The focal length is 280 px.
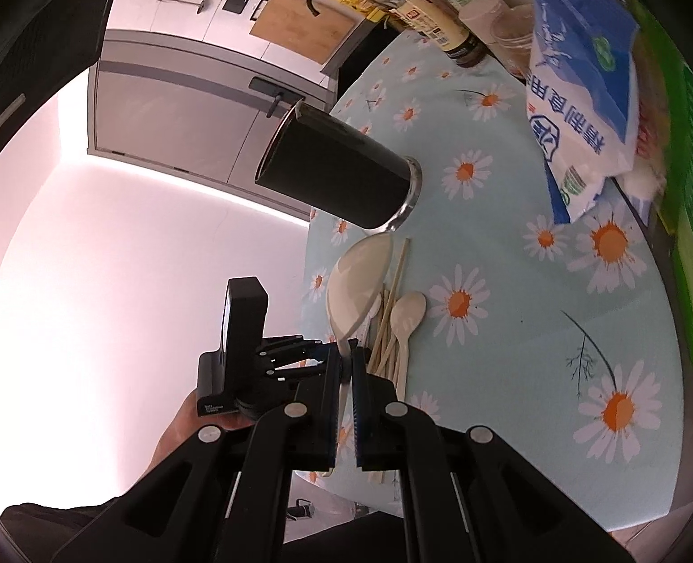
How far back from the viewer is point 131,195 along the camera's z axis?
1264 millimetres

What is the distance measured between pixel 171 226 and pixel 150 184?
36.0 centimetres

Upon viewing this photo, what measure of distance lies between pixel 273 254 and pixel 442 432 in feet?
5.818

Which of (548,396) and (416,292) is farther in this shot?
(416,292)

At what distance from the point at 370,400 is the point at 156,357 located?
1489mm

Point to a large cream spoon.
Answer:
(358,283)

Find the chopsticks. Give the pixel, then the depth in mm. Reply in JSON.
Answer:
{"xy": [390, 305], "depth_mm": 294}

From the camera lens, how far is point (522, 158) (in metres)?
0.187

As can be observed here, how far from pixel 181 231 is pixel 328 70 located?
120.2 centimetres

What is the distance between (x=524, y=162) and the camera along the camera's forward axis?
0.608 ft

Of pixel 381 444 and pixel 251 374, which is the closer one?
pixel 381 444

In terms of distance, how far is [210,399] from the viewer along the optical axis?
19.0 cm

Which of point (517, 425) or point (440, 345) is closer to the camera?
point (517, 425)

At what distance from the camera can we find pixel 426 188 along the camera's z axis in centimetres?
29.1

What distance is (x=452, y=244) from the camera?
0.241m

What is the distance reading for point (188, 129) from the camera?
1.174 metres

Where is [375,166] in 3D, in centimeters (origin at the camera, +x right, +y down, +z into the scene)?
(3.1, -12.4, 27.7)

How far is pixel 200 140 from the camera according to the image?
4.125 ft

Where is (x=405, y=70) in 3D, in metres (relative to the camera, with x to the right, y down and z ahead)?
(0.114, -0.405, 0.405)
